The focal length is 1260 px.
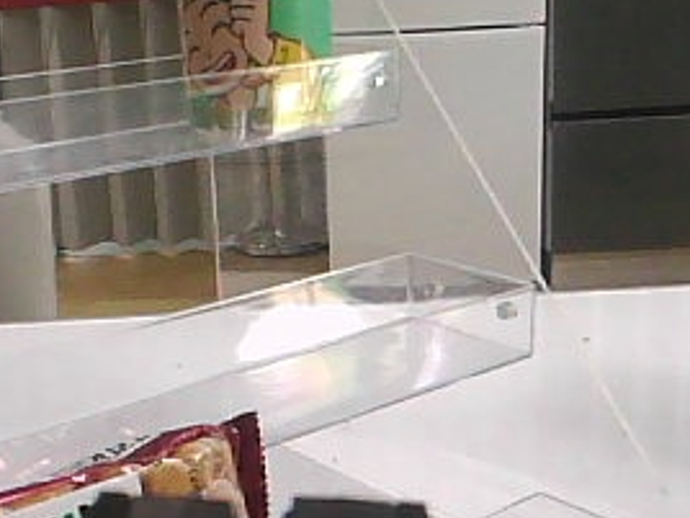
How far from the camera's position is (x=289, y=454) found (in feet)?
2.251

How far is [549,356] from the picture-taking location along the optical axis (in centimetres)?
82.5

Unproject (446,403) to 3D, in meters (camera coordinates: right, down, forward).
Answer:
(0.061, 0.086, 0.757)

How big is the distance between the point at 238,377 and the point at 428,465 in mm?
238

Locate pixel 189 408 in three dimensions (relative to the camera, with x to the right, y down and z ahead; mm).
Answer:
(-53, 51, 423)

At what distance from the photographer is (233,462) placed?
1.283ft

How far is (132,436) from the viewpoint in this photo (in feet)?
1.298

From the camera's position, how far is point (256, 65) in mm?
522

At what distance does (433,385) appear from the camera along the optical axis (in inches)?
19.70

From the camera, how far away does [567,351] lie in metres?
0.835

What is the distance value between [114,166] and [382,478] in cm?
25.9

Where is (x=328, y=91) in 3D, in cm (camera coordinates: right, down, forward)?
(-0.7, -7.1, 53.9)

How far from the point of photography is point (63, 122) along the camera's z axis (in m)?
0.454

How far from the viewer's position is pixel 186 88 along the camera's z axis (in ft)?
1.610
